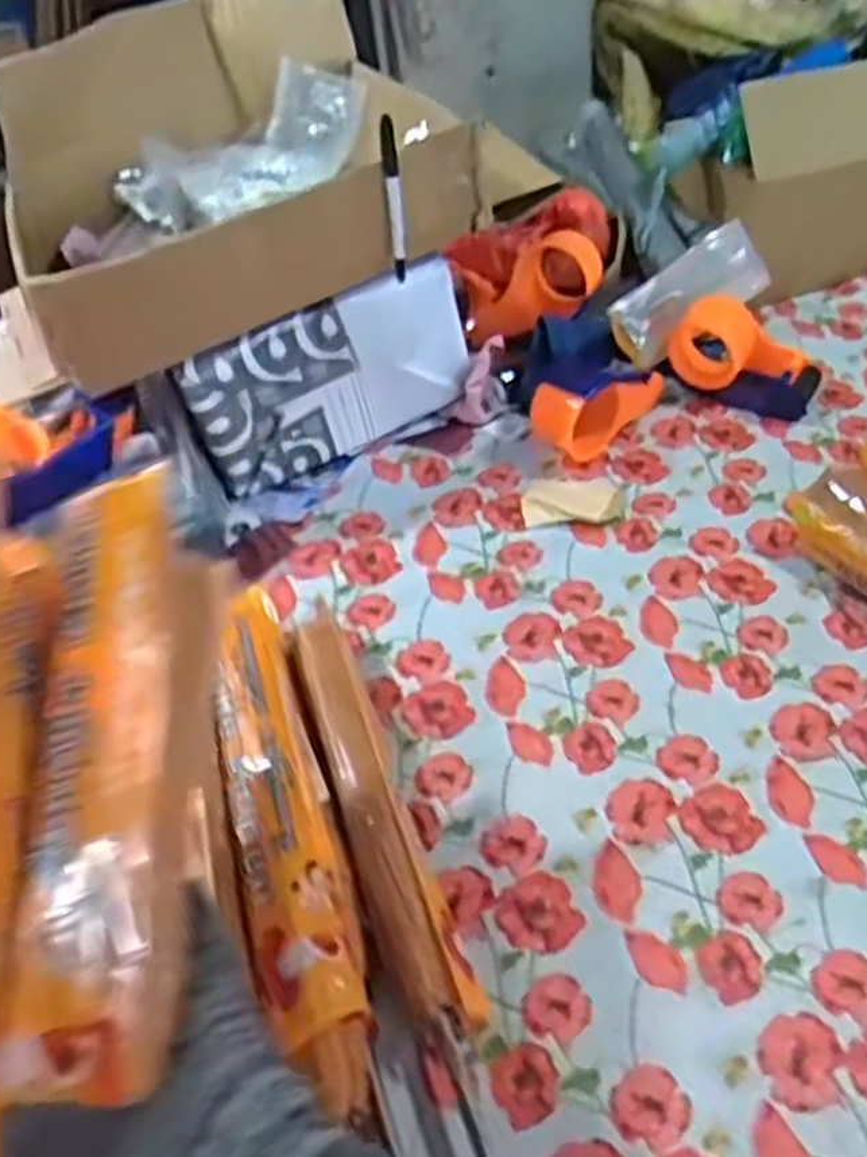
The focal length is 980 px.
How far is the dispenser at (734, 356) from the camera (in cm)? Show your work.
Edge pixels: (679, 322), (807, 408)
Physical span ≈ 15.0 cm
Span in pixels = √((807 − 679)² + (408 − 322)²) = 154 px
Distance from the camera = focal length × physical span ÷ span in pixels = 980 × 15.0 ÷ 154 = 95.5 cm
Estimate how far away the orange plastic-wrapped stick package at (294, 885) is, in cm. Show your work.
Edge pixels: (253, 586), (335, 1119)
Physical span ≈ 32.3 cm
Span in pixels = √((335 − 253)² + (1119 − 586)²) = 539 px
Distance from the camera = focal length × physical span ÷ span in pixels = 980 × 32.3 ÷ 539 = 58.7 cm
